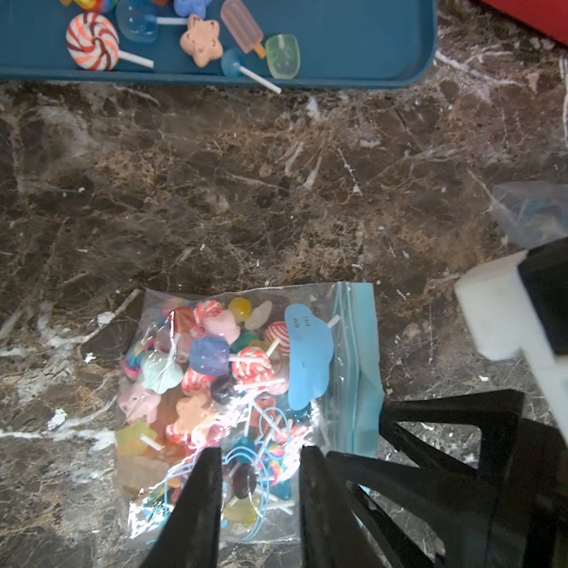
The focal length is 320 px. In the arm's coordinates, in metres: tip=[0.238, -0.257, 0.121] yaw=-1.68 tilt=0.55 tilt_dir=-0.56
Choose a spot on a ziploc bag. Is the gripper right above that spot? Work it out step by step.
Ziploc bag: pixel (194, 400)
Going straight down, the gripper lands at: (220, 388)
Gap right in the image ~ -0.013 m
Gap up in the image ~ -0.006 m
Image right, in the arm's axes = (cos(yaw), sin(yaw)) = (cos(-1.68), sin(-1.68)) = (-0.109, -0.994)
Image up, in the arm's axes = (-sin(yaw), cos(yaw)) = (0.994, -0.109)
Move = gap right * image right + gap up * image up = -0.013 * (-0.109, -0.994) + (-0.006) * (0.994, -0.109) = (-0.005, 0.014) m
New position = tip + move = (0.238, -0.257) + (-0.005, 0.014) = (0.233, -0.243) m
Distance to move = sqrt((-0.005)**2 + 0.014**2) = 0.015 m
Lined up (within 0.02 m)? 0.015 < 0.02, so yes
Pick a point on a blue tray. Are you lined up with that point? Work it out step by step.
Blue tray: pixel (369, 42)
Going straight down, the gripper lands at: (220, 388)
Gap right in the image ~ 0.105 m
Gap up in the image ~ 0.208 m
Image right, in the arm's axes = (cos(yaw), sin(yaw)) = (cos(-1.68), sin(-1.68)) = (-0.109, -0.994)
Image up, in the arm's axes = (-sin(yaw), cos(yaw)) = (0.994, -0.109)
Move = gap right * image right + gap up * image up = 0.105 * (-0.109, -0.994) + 0.208 * (0.994, -0.109) = (0.195, -0.127) m
New position = tip + move = (0.238, -0.257) + (0.195, -0.127) = (0.433, -0.384) m
Distance to move = sqrt(0.195**2 + (-0.127)**2) = 0.233 m
Lined up (within 0.02 m)? 0.233 >= 0.02, so no
